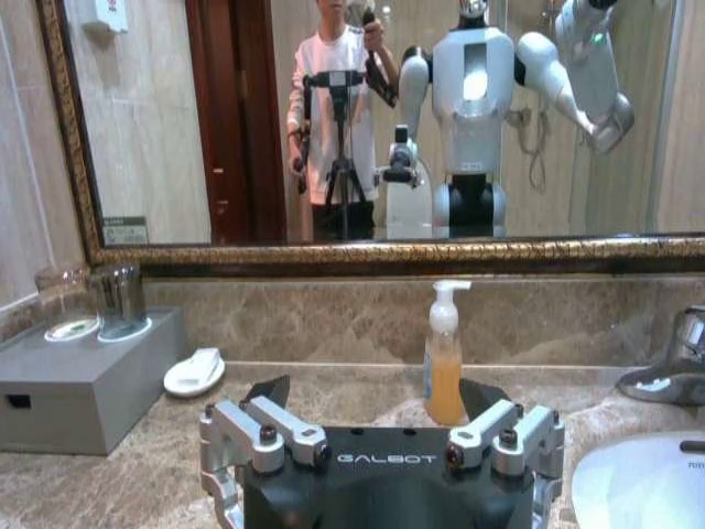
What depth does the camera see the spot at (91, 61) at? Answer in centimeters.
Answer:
Roughly 79.5 cm.
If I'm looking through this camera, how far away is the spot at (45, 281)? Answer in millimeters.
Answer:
It's 587 mm away.
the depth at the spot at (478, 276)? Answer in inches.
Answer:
Estimated at 23.7 in.
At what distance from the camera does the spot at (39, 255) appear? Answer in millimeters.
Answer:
It's 670 mm away.
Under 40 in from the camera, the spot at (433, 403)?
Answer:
Yep
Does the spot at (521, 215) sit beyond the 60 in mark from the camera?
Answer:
Yep
